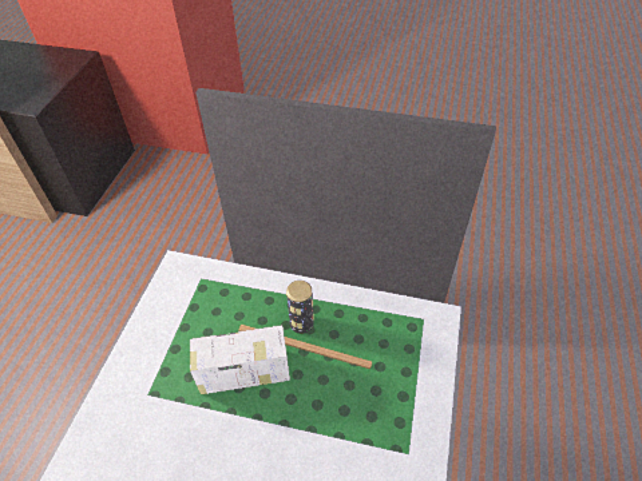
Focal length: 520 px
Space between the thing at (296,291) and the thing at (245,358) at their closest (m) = 0.05 metres
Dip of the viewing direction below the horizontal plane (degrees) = 50 deg
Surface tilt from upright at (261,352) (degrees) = 89 deg
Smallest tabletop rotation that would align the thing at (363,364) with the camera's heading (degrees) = 71 deg
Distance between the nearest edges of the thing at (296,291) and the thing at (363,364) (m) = 0.02 metres
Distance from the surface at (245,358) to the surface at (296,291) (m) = 0.16 metres
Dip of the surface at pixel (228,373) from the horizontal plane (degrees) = 90 deg
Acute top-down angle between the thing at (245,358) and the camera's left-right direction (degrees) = 10 deg
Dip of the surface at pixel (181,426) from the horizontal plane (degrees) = 0 deg
